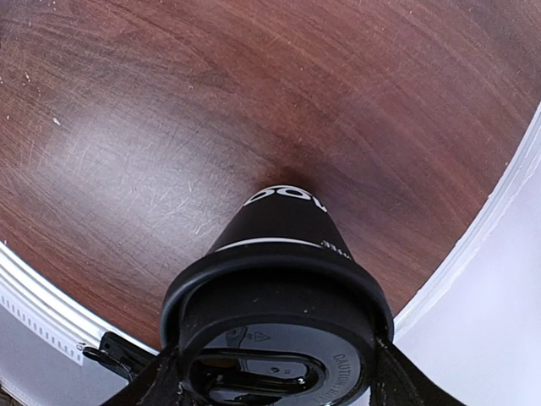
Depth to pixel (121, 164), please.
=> 207mm.
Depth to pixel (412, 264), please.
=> 232mm.
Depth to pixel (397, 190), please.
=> 211mm.
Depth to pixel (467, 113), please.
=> 189mm.
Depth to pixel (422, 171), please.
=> 205mm.
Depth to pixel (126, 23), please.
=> 171mm.
